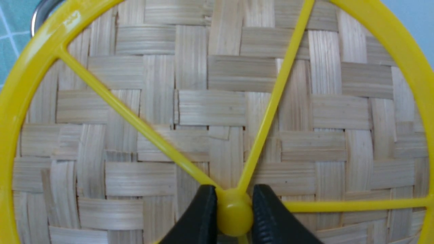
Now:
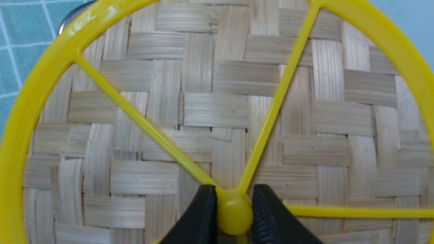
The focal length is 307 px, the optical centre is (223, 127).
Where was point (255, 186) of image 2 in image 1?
on the gripper
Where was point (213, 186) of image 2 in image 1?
on the gripper
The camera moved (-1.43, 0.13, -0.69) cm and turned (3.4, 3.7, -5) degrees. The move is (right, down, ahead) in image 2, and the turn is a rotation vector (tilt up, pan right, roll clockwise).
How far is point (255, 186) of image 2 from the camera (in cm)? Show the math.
Match in image 1: it moves with the camera, so can't triangulate
Depth ≈ 11.1 cm
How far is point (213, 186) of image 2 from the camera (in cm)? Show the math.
Match in image 1: it moves with the camera, so can't triangulate
Depth ≈ 11.0 cm
